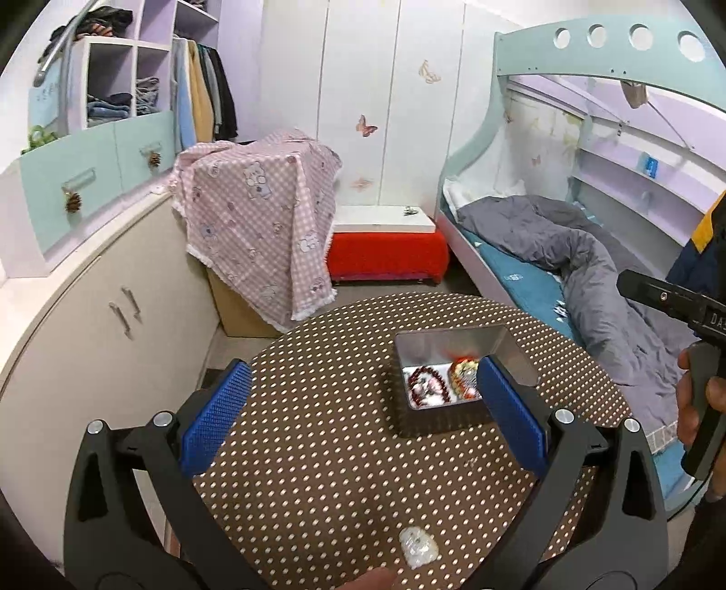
Compute the depth of pixel (237, 127) in camera coordinates. [inches] Answer: 46.5
Pixel (380, 166) vs pixel (496, 264): is the first one farther from the camera? Reply YES or NO. Answer: YES
Which sits in front relative to the camera, pixel (402, 418) or pixel (444, 183)? Answer: pixel (402, 418)
What's the z-distance of pixel (219, 467) from the camera, in inches? Answer: 7.9
how far away is pixel (214, 145) from the camera in this shot
[inches] Answer: 36.5
Work out how far pixel (380, 166) is from pixel (214, 145). [inches] Answer: 37.5
How far apart are pixel (402, 418) and pixel (444, 183) in real space, point to point, in inches? Answer: 62.7
How far is pixel (219, 467) away from pixel (496, 264), in inches? Answer: 46.6
